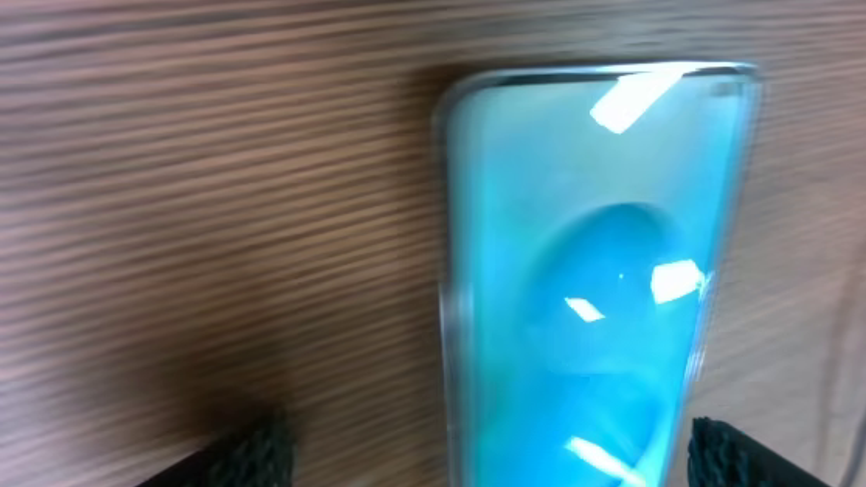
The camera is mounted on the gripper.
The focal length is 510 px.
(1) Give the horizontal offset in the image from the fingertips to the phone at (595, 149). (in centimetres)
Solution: Right 1.9 centimetres.
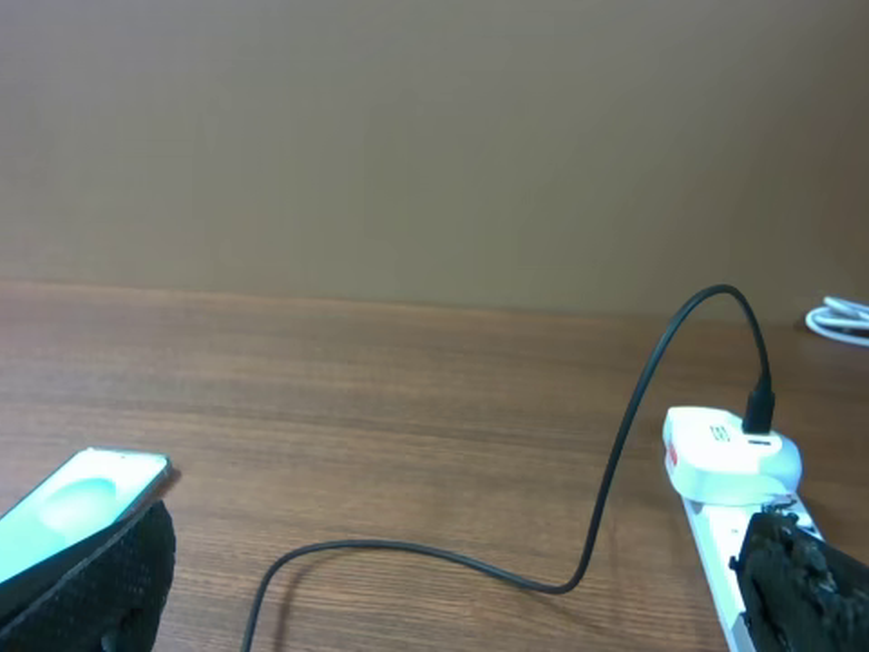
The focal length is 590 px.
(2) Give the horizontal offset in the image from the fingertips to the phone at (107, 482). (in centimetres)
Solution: Left 21.9 centimetres.
